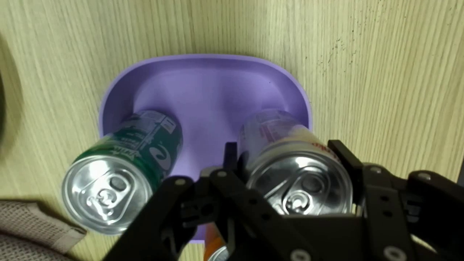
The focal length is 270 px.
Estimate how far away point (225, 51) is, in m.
0.234
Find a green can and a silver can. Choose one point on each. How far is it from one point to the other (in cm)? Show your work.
Green can: at (109, 189), depth ≈ 15.2 cm
Silver can: at (301, 181), depth ≈ 13.2 cm
Gap in the image plane ≈ 10.5 cm
Depth gap = 15.2 - 13.2 = 2.0 cm
Distance = √(gap in the image plane² + depth gap²) = √(10.5² + 2.0²) = 10.7 cm
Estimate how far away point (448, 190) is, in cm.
10.5
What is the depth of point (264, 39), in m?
0.232
